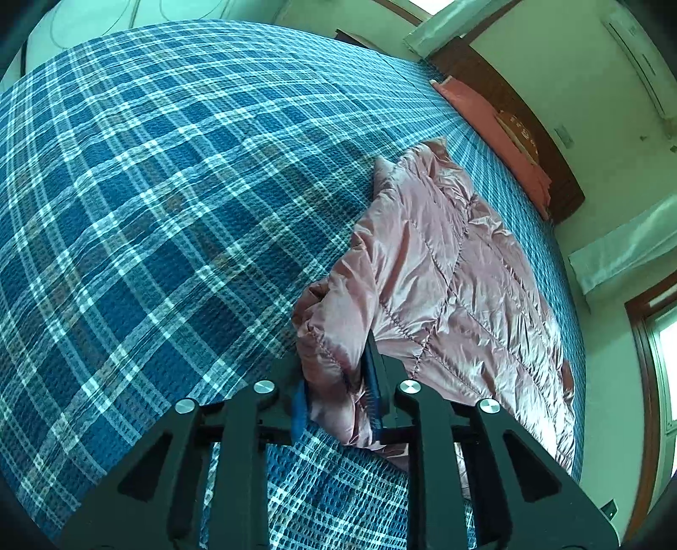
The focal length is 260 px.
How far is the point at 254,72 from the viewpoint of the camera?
0.724 ft

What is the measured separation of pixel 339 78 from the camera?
1.107ft

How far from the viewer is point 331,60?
0.379m

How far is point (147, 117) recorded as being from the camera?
0.433 feet

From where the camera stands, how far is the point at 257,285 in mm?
142

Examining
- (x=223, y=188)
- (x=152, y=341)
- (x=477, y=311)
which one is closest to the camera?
(x=152, y=341)

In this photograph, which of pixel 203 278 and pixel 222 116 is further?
pixel 222 116

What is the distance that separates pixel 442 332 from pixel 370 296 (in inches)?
2.78

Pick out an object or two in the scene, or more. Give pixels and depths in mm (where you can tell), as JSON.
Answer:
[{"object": "pink quilted puffer jacket", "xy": [444, 275], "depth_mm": 178}, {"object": "blue-and-white plaid bedspread", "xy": [169, 203], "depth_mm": 126}, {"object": "salmon-pink pillow", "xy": [487, 110], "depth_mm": 1062}, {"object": "wall-mounted air conditioner", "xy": [639, 55]}, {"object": "dark wooden headboard", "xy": [521, 114], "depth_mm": 1169}]

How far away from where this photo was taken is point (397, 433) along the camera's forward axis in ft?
0.210

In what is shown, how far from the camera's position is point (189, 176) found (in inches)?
5.46

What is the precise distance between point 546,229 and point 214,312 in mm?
1518

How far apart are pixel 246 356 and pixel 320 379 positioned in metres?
0.049

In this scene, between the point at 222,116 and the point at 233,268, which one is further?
the point at 222,116

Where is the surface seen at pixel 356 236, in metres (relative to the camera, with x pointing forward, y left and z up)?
(0.135, -0.009, 0.020)

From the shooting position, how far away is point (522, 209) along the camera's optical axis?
0.765 meters

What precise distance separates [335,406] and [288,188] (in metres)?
0.148

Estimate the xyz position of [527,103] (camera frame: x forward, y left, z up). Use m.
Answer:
(1.124, -1.284, 1.173)
